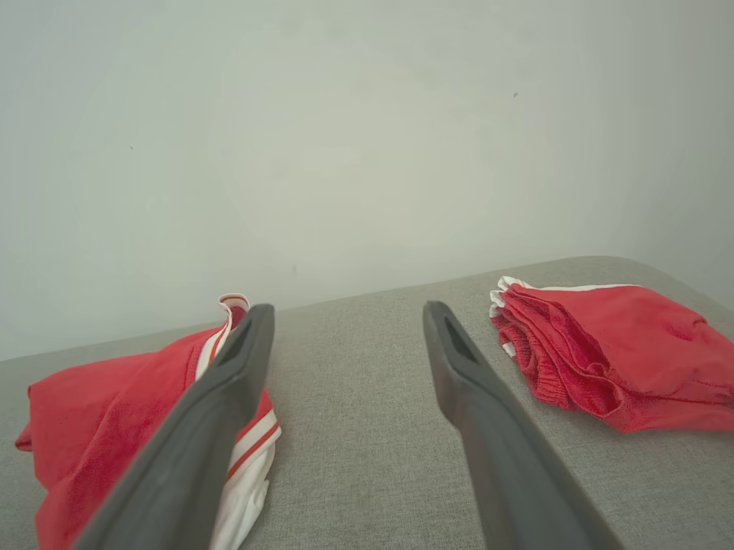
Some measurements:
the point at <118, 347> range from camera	47.7cm
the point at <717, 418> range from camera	21.4cm
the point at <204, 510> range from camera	6.2cm
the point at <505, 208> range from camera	61.3cm
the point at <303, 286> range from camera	65.6cm
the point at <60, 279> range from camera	64.1cm
